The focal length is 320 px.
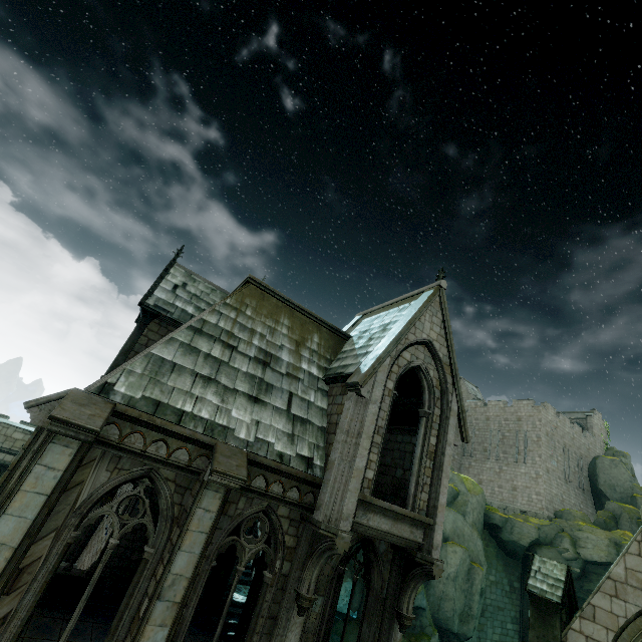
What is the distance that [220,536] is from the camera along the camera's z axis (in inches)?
318

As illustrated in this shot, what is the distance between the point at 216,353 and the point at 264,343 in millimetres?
1944

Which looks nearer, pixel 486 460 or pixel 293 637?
pixel 293 637

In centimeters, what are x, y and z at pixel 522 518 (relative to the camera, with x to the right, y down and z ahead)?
(1867, 1830, 2980)

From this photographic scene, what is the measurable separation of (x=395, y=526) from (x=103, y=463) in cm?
809

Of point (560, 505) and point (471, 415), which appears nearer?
point (560, 505)

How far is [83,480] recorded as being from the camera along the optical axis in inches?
276

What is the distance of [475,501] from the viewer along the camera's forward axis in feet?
93.7

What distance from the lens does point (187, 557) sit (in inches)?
282

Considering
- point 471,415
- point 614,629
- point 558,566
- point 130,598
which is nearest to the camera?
point 130,598

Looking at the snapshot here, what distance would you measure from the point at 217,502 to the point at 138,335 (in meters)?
6.95

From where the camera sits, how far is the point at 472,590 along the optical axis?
80.1 feet

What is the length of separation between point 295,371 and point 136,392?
515 centimetres

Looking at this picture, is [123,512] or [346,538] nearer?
[346,538]

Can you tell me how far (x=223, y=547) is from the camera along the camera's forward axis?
27.1 feet

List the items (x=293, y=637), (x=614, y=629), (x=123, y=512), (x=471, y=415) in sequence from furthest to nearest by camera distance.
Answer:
(x=471, y=415), (x=123, y=512), (x=614, y=629), (x=293, y=637)

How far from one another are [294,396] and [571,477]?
137ft

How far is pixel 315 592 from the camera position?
8.47 metres

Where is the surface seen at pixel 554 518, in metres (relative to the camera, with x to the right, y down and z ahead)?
(22.56, 19.06, 31.05)

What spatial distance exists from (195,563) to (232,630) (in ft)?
29.0

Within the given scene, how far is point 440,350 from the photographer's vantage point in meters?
12.4

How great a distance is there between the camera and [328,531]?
27.3 feet

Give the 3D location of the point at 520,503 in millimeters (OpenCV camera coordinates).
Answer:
(20528, 18770, 33094)
